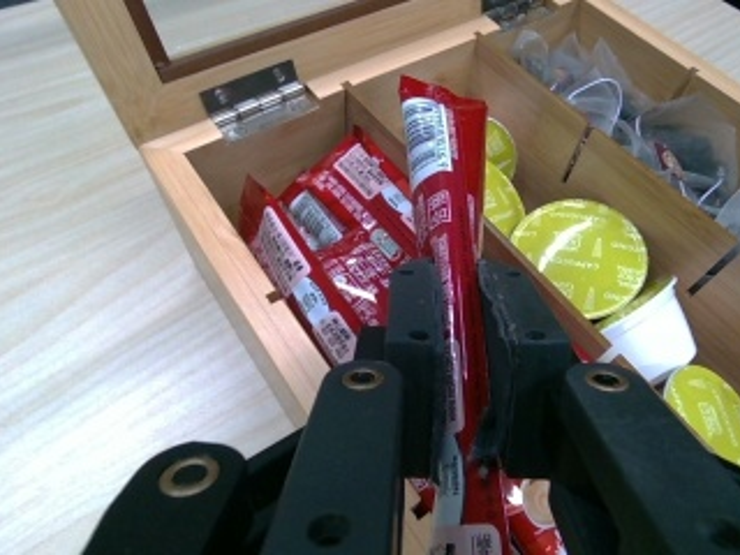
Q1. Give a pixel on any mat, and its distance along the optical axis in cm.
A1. Not in the image.

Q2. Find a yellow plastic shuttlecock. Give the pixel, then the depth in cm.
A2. Yellow plastic shuttlecock not visible.

